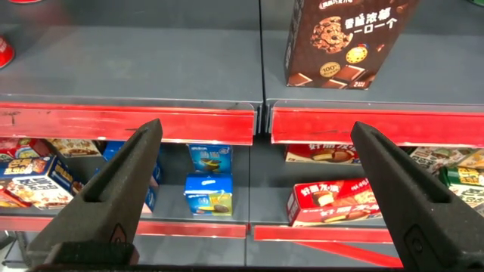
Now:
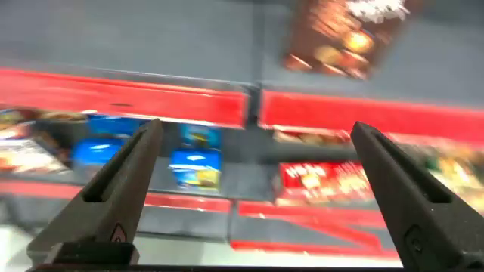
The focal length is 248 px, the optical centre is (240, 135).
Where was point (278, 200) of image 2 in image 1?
[294, 222]
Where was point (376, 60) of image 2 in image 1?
[375, 68]
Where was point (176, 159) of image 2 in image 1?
[189, 185]
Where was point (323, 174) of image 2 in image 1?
[336, 190]
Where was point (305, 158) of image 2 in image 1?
[317, 178]
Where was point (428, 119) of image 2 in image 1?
[435, 122]
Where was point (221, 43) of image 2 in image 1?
[225, 67]
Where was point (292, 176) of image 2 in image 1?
[305, 195]
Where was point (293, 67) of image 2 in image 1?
[295, 83]
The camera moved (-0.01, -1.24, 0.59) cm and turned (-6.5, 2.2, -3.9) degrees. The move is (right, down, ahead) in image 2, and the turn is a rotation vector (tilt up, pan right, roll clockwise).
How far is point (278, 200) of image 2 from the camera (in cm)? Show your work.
Match in image 1: (294, 222)
Lens distortion: small
Without the rotation = (294, 222) rotated by (6.5, -2.2, 3.9) degrees = (278, 194)
Shift in y = 194 − 200 = -6 px, too small to triangulate
Depth ≈ 58.8 cm
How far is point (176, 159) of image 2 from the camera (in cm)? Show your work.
Match in image 1: (189, 185)
Lens distortion: small
Without the rotation = (189, 185) rotated by (6.5, -2.2, 3.9) degrees = (178, 153)
Shift in y = 153 − 159 = -6 px, too small to triangulate
Depth ≈ 51.8 cm
